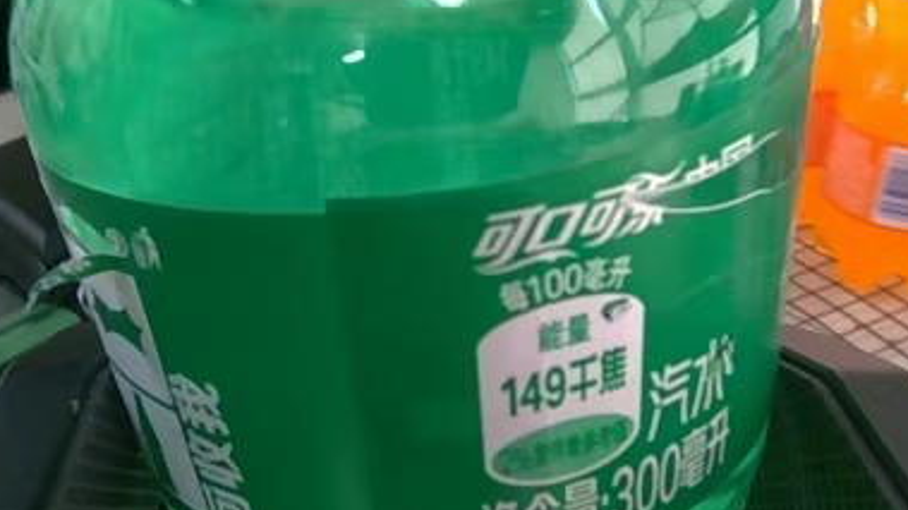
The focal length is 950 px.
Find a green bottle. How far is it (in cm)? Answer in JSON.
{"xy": [552, 185], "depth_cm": 5.3}
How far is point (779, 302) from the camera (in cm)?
6.7
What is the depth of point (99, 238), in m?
0.061
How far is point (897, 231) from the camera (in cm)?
33.2
